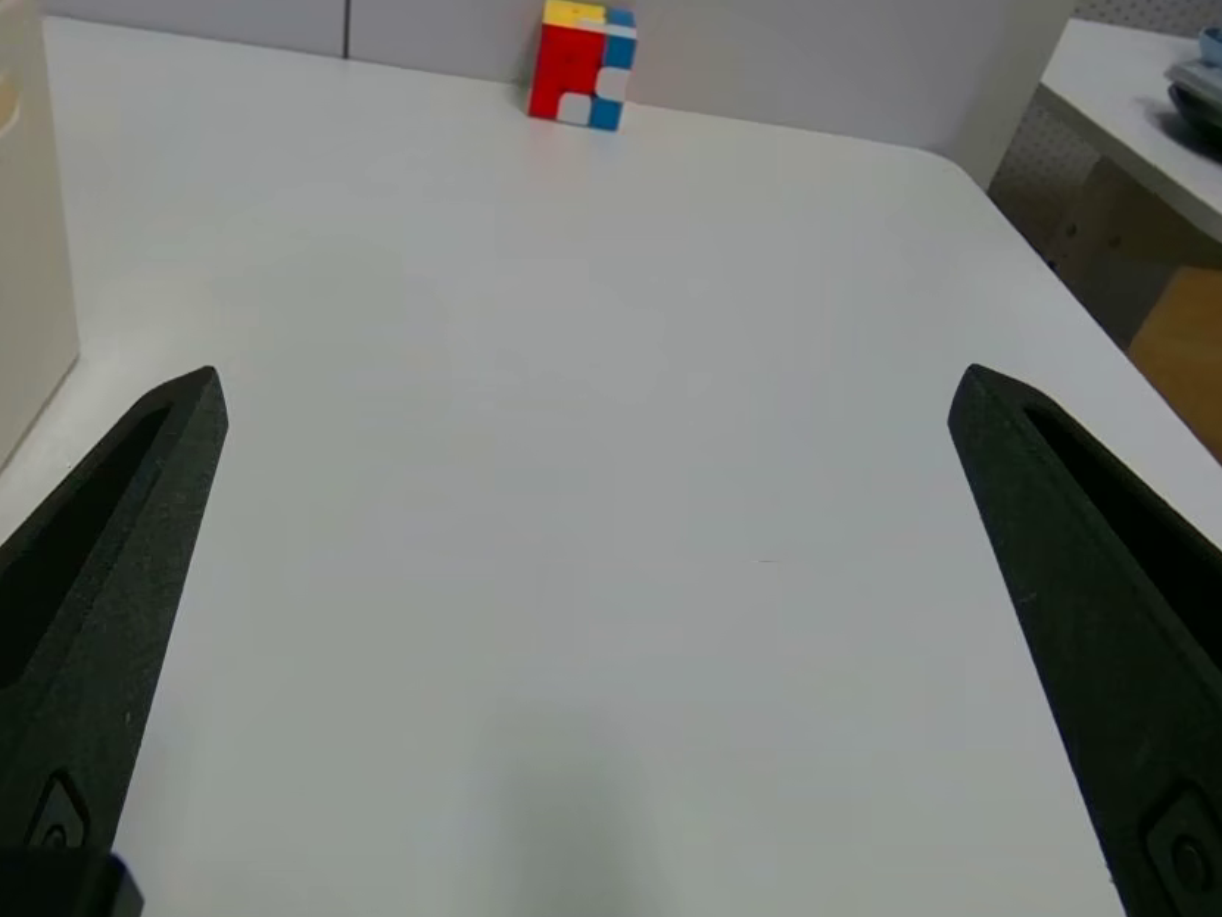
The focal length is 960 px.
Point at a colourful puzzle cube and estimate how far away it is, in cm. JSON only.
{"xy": [589, 33], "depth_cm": 55.2}
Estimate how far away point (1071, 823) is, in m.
0.240
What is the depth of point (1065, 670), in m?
0.093
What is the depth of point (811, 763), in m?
0.244
